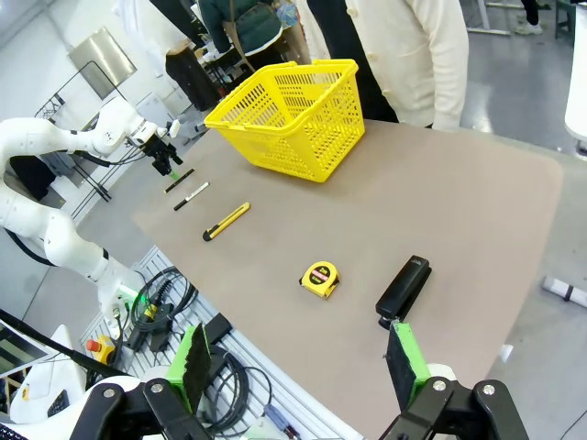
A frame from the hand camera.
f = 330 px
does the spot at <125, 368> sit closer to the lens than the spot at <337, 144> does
Nope
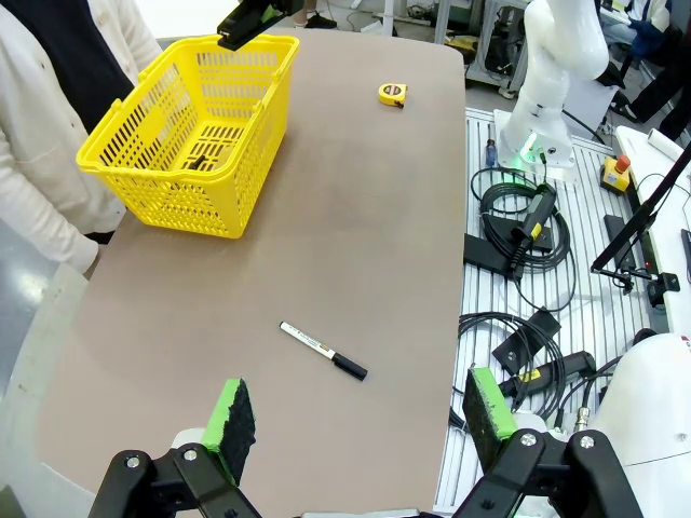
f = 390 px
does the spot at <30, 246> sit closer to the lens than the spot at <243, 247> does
Nope
